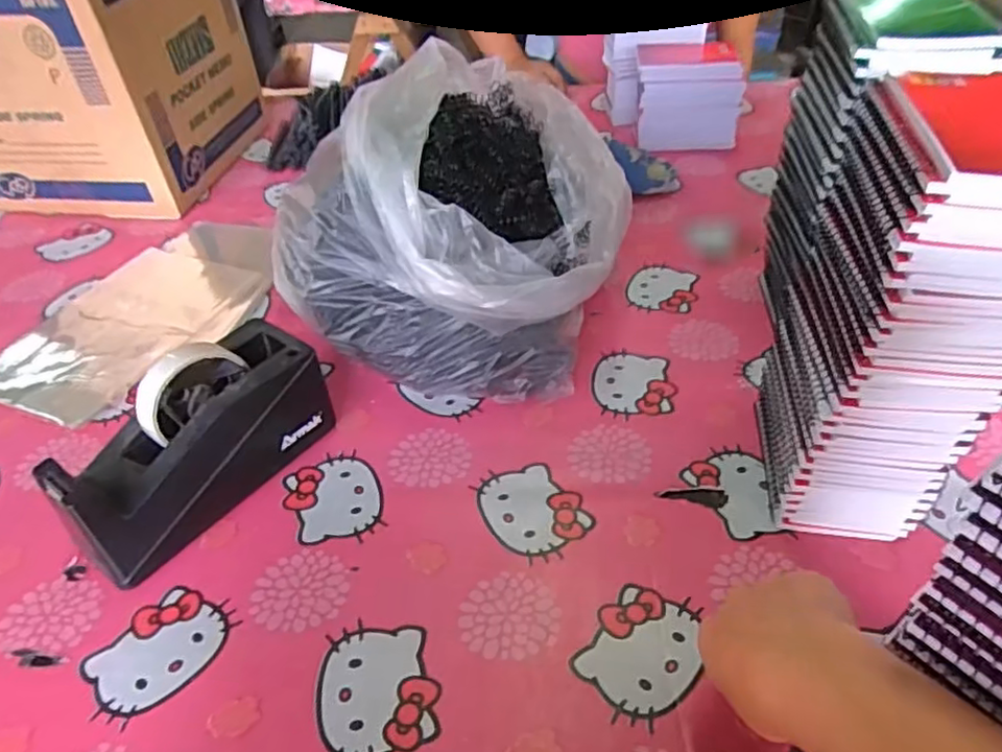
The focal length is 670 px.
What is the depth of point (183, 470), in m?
0.466
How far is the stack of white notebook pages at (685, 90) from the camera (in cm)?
94.6
